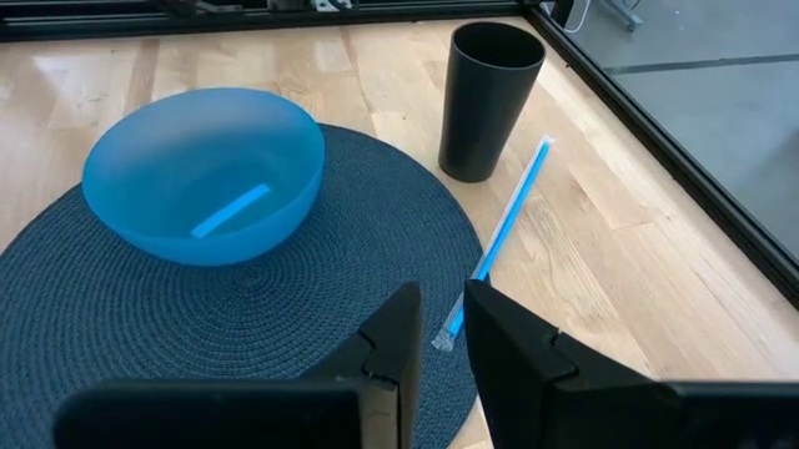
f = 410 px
> Determine whether the black cup near (x=495, y=50) is wider than 0.04 m.
Yep.
> longest dimension the black cup near (x=495, y=50)
(in meters) Just the number.
0.139
> At what distance from the camera does the black cup near (x=495, y=50) appear? (in meters) Just the number.
0.356
